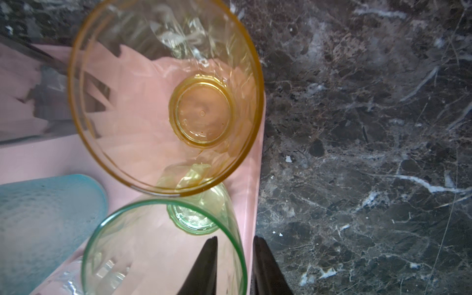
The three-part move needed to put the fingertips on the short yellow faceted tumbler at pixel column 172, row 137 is 5.7cm to the left, 2.7cm up and 9.0cm forward.
